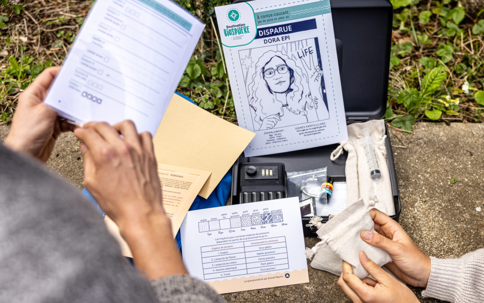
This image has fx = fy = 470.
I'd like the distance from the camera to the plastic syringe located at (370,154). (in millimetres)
678 mm
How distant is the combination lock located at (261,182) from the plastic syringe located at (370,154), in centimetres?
16.2 cm
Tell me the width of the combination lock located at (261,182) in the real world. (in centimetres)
6.5 cm
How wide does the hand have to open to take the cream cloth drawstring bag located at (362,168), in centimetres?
6.2 cm
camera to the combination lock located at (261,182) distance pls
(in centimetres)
67.5 cm
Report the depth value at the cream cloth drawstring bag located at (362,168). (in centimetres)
67.1 cm
